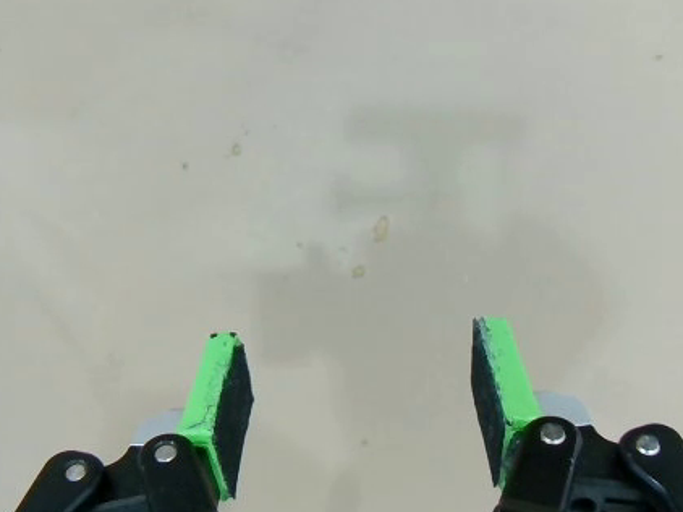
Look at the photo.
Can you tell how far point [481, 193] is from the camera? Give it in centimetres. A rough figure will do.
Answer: 26 cm
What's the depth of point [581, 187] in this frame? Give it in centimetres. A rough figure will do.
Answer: 26 cm
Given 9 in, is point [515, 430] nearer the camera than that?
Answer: yes
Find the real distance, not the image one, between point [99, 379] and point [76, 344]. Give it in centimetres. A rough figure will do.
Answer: 2 cm
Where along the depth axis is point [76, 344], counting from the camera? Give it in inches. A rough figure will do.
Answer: 11 in
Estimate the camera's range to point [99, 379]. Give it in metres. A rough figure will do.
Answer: 0.29 m
